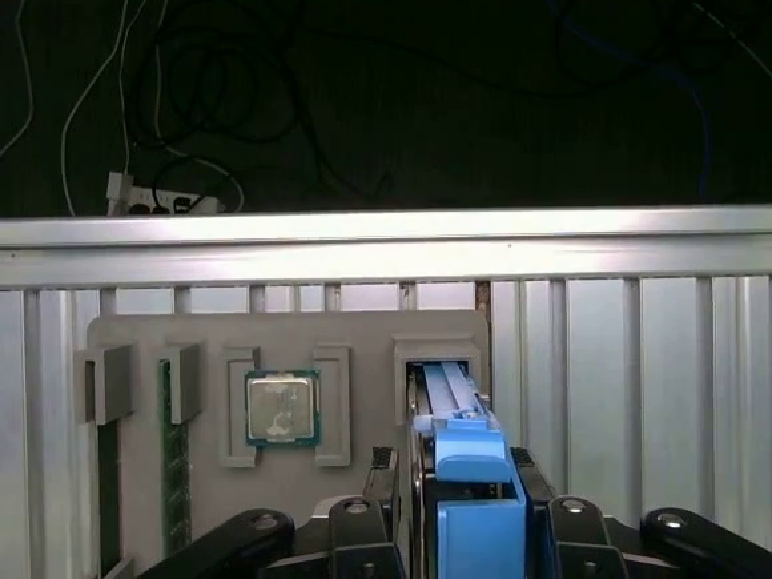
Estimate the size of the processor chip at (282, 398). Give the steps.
True span ≈ 3.6 cm
Endpoints: (282, 373), (282, 445)
Span in the image = 445 - 373 = 72 px
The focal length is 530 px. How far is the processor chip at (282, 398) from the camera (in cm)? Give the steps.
Distance from the camera = focal length * true span / span in the image = 530 * 3.6 / 72 = 26.5 cm
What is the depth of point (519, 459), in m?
0.140
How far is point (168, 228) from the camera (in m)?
0.277
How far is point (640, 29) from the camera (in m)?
1.123
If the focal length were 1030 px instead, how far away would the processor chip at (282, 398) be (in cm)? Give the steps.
Distance from the camera = focal length * true span / span in the image = 1030 * 3.6 / 72 = 51.5 cm
